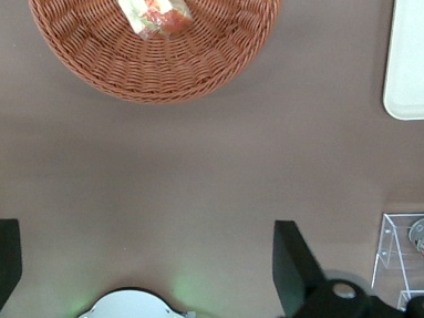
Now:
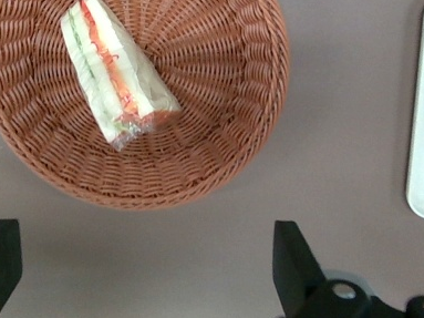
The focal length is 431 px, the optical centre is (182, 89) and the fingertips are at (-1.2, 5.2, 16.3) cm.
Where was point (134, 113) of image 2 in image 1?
[157, 10]
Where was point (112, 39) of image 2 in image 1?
out of view
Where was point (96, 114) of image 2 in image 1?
[126, 12]
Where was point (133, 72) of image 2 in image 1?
out of view
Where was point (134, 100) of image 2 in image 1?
out of view
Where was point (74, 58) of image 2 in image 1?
out of view
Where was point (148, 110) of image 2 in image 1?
[168, 7]
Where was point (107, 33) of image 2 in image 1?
out of view
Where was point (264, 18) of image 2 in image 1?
out of view
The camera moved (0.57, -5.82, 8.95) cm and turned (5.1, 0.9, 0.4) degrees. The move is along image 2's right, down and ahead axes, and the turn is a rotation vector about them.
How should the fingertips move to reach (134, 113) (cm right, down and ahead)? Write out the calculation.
Match in image 1: (157, 10)
Lens distortion: small
With the camera's turn undone = (157, 10) rotated by (-5.1, -0.9, -0.4) degrees = (150, 49)
Parallax in y = 49 - 113 = -64 px
Pixels from centre = 49 - 89 = -40 px
Depth = (focal length · move down - pixels from centre · move ahead) / parallax = (431 · (-5.82) - (-40) · 8.95) / (-64) = (-2508.42 - (-358)) / (-64) = -2150.42 / (-64) = 33.6 cm
Right of the camera = (x - centre x) · depth / focal length = (134 - 182) · 33.6 / 431 = -3.7 cm
Down from the camera = (y - centre y) · depth / focal length = (113 - 89) · 33.6 / 431 = 1.9 cm
Offset = (right, down, depth) - fingertips = (-3.7, 1.9, 33.6) - (-1.2, 5.2, 16.3) = (-2.5, -3.3, 17.3) cm
Would the fingertips close on that exact spot? no
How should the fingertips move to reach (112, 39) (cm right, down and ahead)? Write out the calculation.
Match in image 1: out of view, so can't triangulate
Depth by eye ≈ 37.1 cm
Right of the camera = (x - centre x) · depth / focal length = (112 - 182) · 37.1 / 431 = -6.0 cm
Down from the camera = (y - centre y) · depth / focal length = (39 - 89) · 37.1 / 431 = -4.3 cm
Offset = (right, down, depth) - fingertips = (-6.0, -4.3, 37.1) - (-1.2, 5.2, 16.3) = (-4.8, -9.5, 20.8) cm
Would the fingertips close on that exact spot? no
